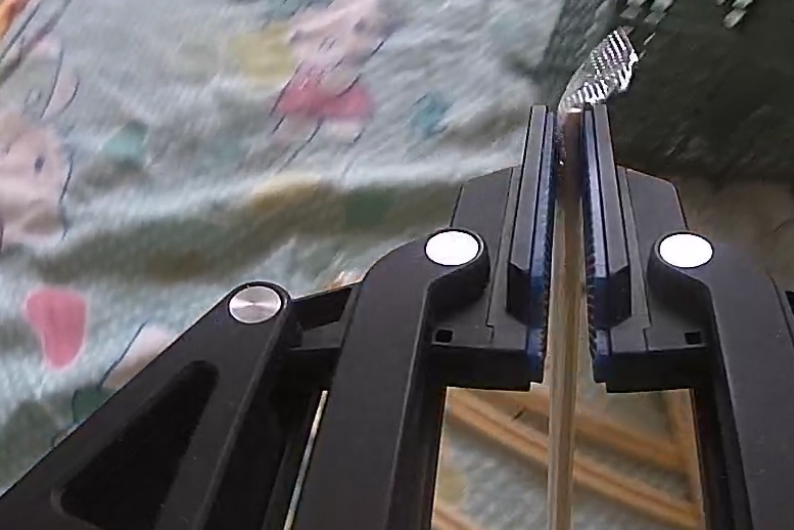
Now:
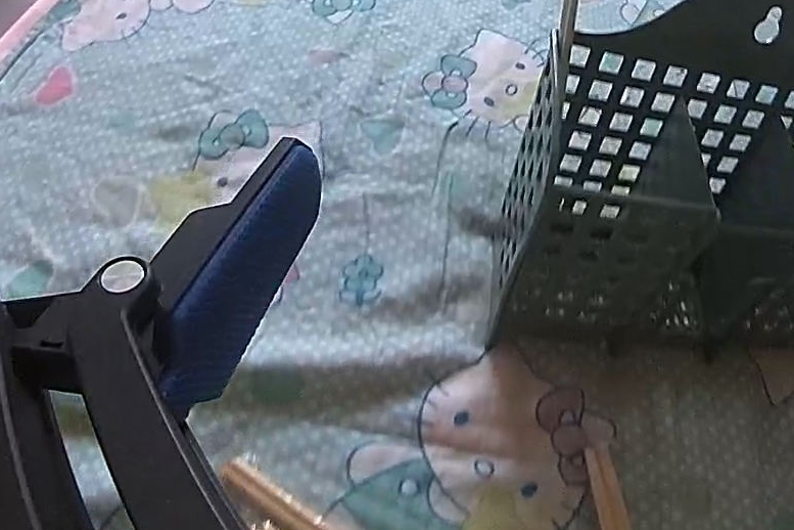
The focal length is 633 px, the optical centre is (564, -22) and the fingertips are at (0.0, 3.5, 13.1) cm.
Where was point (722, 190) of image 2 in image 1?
[734, 33]
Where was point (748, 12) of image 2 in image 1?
out of view
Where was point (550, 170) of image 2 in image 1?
[597, 10]
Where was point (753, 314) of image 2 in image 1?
[754, 147]
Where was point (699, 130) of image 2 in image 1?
out of view
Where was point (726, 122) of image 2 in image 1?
out of view
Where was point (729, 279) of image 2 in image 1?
[739, 110]
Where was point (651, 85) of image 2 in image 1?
out of view
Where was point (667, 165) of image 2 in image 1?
[688, 12]
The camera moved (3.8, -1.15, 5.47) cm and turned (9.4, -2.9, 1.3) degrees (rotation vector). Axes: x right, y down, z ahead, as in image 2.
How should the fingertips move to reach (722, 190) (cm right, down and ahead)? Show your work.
Match in image 1: (734, 33)
Lens distortion: too large to triangulate
Depth by eye ≈ 29.5 cm
Right of the camera ≈ 7.9 cm
Down from the camera ≈ 10.6 cm
From the fingertips = (right, down, depth) - fingertips = (7.9, 10.6, 29.5) - (0.0, 3.5, 13.1) = (7.9, 7.1, 16.4) cm
Would the fingertips close on that exact spot? no
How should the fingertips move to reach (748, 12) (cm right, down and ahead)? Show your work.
Match in image 1: out of view, so can't triangulate
Depth by eye ≈ 25.1 cm
Right of the camera ≈ 7.5 cm
Down from the camera ≈ 1.4 cm
From the fingertips = (right, down, depth) - fingertips = (7.5, 1.4, 25.1) - (0.0, 3.5, 13.1) = (7.5, -2.1, 12.0) cm
Would the fingertips close on that exact spot? no
